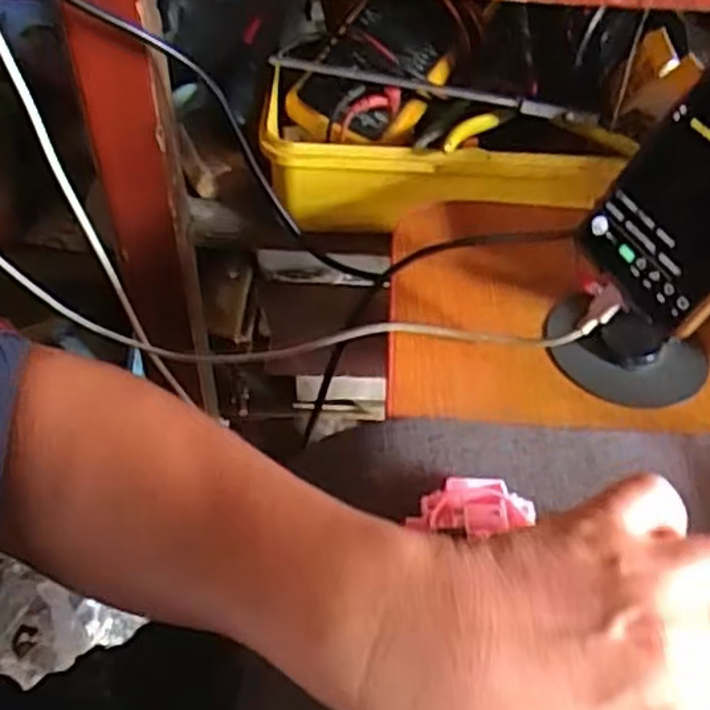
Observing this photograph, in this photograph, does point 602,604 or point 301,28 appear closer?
point 602,604

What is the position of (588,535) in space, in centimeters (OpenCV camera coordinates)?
(7.4, 5.7, 26.3)

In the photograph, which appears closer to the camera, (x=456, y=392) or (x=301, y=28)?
(x=456, y=392)

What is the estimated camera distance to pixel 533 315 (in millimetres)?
443

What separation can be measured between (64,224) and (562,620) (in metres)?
0.583

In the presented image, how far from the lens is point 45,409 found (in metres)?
0.313

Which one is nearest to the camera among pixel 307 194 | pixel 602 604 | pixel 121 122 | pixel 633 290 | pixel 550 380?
pixel 602 604

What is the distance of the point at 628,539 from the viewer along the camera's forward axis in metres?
0.261

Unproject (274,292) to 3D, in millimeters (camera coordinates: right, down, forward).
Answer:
(-81, -65, 813)

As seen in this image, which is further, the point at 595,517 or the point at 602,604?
the point at 595,517

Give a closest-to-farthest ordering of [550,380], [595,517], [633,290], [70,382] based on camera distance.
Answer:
[595,517] < [70,382] < [633,290] < [550,380]

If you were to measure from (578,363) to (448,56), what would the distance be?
270 millimetres

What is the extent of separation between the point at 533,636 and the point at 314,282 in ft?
1.983

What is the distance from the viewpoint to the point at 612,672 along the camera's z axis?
23.1cm

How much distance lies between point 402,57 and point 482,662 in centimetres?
44.5

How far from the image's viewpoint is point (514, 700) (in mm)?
228

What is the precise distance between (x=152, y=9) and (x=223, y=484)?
294 mm

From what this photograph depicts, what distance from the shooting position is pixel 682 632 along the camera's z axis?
0.784 feet

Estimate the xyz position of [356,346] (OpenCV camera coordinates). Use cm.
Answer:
(0.2, -0.9, 74.0)

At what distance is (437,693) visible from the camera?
232 millimetres

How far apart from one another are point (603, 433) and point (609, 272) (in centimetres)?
7.6

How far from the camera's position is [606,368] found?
416 mm

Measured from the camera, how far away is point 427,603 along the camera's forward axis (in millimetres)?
245
